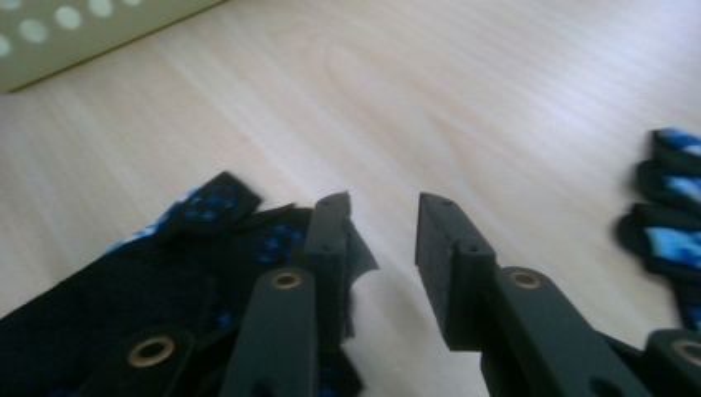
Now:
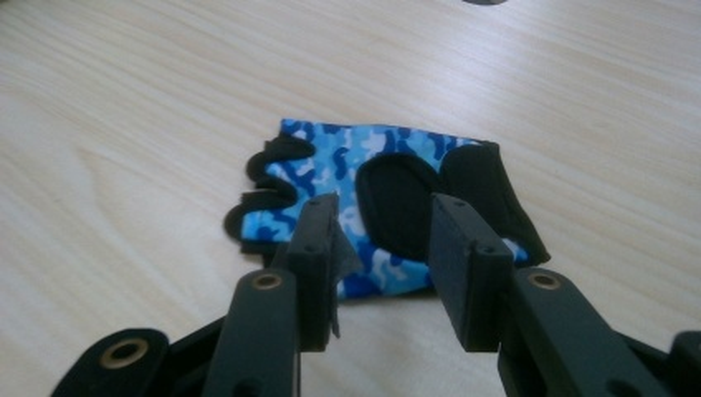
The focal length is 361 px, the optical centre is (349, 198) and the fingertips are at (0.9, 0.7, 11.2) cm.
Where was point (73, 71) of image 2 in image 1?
[405, 35]
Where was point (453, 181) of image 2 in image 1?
out of view
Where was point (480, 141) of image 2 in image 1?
out of view
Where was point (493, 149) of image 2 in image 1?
out of view
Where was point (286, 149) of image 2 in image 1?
[684, 164]
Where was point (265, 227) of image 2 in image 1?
[686, 249]
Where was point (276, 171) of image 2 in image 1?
[684, 187]
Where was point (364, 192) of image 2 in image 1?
out of view
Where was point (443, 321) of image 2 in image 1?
out of view
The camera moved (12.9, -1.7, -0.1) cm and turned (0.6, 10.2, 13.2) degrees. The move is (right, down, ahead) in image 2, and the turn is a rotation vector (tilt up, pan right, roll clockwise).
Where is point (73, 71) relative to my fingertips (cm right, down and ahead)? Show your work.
In image 1: (405, 35)
Lens distortion: small
With the camera's turn undone = (405, 35) rotated by (-0.6, -10.2, -13.2) degrees = (303, 39)
Shift in x = 303 - 73 = 230 px
Pixels from centre = 303 - 349 = -46 px
Depth = (focal length * move right - pixels from centre * move ahead) / shift = (361 * 12.9 - (-46) * (-0.1)) / 230 = (4656.9 - 4.6) / 230 = 4652.3 / 230 = 20.2 cm
Right of the camera ~ -15.6 cm
Down from the camera ~ -7.2 cm
From the fingertips = (right, down, depth) - fingertips = (-15.6, -7.2, 20.2) - (0.9, 0.7, 11.2) = (-16.5, -7.9, 9.0) cm
Between the fingers? no
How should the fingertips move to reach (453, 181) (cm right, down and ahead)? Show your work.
In image 1: out of view, so can't triangulate
Estimated depth ~ 16.0 cm
Right of the camera = (x - centre x) * depth / focal length = (453 - 349) * 16.0 / 361 = 4.6 cm
Down from the camera = (y - centre y) * depth / focal length = (181 - 198) * 16.0 / 361 = -0.8 cm
From the fingertips = (right, down, depth) - fingertips = (4.6, -0.8, 16.0) - (0.9, 0.7, 11.2) = (3.7, -1.5, 4.8) cm
Between the fingers? no
